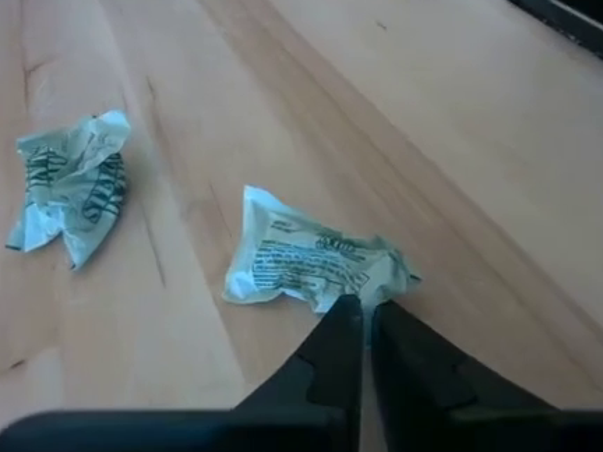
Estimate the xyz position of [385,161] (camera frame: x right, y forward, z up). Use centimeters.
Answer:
(2.6, 13.9, 2.0)

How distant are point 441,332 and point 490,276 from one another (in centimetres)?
1.9

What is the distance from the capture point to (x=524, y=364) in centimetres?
9.7

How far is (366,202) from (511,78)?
6.6 cm

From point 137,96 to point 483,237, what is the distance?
148 mm

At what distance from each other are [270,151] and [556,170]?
0.09 metres

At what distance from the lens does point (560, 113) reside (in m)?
0.13

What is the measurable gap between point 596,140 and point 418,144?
0.05m

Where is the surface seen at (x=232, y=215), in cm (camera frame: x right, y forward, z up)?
(-2.1, 14.2, 0.3)

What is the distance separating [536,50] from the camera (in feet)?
0.49

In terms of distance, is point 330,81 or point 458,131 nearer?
point 458,131

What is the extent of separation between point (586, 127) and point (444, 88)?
4.5 cm

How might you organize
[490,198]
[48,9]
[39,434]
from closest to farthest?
[39,434]
[490,198]
[48,9]

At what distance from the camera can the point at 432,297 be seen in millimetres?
111

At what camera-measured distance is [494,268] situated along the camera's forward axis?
11.1 centimetres

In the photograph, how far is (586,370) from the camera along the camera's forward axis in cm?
9.3

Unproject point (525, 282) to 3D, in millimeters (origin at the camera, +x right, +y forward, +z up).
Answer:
(55, 107, -14)

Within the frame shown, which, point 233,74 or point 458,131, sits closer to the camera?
point 458,131

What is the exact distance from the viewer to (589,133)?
0.413 feet

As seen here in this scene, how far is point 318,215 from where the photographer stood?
134mm

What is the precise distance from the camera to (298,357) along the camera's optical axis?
0.07 metres

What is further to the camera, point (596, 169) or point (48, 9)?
point (48, 9)

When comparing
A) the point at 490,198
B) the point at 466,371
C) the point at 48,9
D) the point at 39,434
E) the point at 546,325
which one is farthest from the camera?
the point at 48,9
